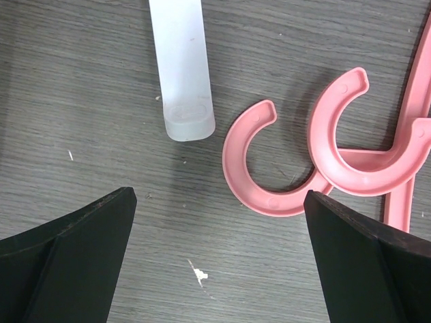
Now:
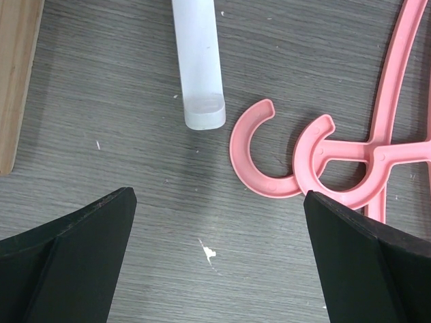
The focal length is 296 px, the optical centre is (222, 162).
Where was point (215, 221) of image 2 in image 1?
[206, 240]
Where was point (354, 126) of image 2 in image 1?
[374, 131]
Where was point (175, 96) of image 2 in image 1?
[157, 97]
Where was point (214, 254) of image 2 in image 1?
[206, 276]
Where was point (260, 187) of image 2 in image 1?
[259, 203]
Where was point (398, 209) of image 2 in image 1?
[424, 228]
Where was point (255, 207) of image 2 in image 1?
[253, 225]
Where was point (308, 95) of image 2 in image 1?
[318, 93]
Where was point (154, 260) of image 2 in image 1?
[139, 282]
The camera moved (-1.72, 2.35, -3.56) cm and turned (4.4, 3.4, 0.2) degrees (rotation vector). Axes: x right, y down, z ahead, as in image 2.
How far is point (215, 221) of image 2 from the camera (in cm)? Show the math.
In image 1: (206, 240)
Lens distortion: small
With the camera's turn undone = (206, 240) rotated by (-4.4, -3.4, -0.2) degrees = (188, 265)
Shift in y = 265 - 221 = 44 px
Pixels from centre = 265 - 162 = 103 px
Depth = (focal length * move down - pixels from centre * move ahead) / shift = (296 * 2.35 - 103 * (-3.56)) / 44 = (695.6 - (-366.68)) / 44 = 1062.28 / 44 = 24.1 cm
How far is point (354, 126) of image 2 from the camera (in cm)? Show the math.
In image 1: (374, 131)
Lens distortion: small
With the camera's turn undone = (374, 131) rotated by (-4.4, -3.4, -0.2) degrees = (352, 154)
Shift in y = 154 - 126 = 28 px
Pixels from centre = 154 - 162 = -8 px
Depth = (focal length * move down - pixels from centre * move ahead) / shift = (296 * 2.35 - (-8) * (-3.56)) / 28 = (695.6 - 28.48) / 28 = 667.12 / 28 = 23.8 cm
